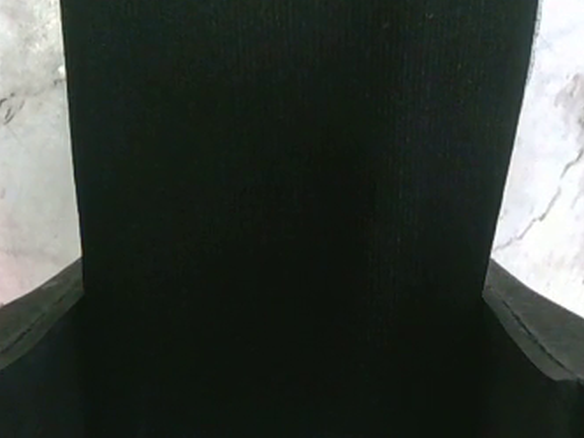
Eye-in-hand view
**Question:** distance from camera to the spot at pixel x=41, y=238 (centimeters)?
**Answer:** I'd estimate 15.7 centimeters.

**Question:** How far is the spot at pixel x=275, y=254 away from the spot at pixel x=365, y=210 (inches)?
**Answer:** Around 0.6 inches.

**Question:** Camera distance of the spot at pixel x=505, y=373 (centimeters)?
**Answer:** 9.4 centimeters.

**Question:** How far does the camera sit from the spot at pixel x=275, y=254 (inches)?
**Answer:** It's about 4.0 inches away.

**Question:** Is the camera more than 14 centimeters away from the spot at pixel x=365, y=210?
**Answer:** no

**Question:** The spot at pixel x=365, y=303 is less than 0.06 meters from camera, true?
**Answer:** no

